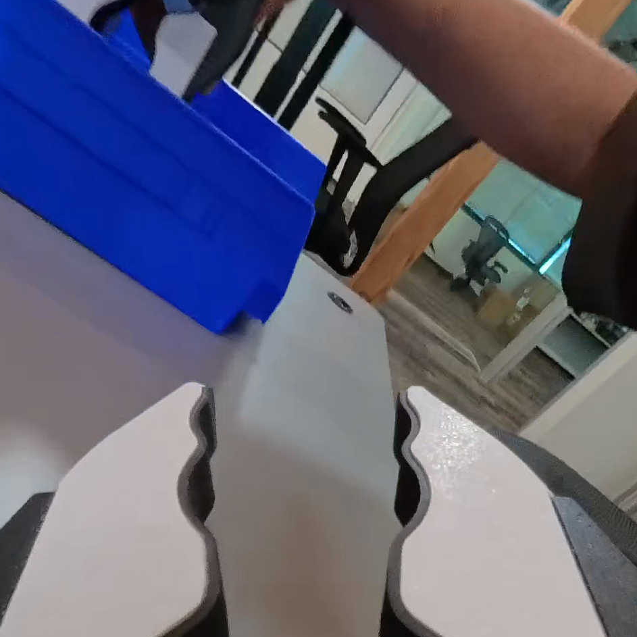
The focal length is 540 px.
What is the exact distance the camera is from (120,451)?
9.8cm

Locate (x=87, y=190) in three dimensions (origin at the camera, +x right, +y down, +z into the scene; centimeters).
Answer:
(-12.9, -6.6, 32.1)

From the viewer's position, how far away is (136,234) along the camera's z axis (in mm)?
329

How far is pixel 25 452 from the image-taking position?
7.26 inches

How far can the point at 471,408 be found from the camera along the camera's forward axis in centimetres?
344.7

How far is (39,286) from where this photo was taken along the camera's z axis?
0.273 meters

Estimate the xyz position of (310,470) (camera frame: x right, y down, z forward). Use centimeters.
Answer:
(-0.5, 8.6, 28.9)

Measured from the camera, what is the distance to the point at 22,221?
0.315 metres

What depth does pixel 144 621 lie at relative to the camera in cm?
6.3

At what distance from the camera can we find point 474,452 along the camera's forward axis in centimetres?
10.0

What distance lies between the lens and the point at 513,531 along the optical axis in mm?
80
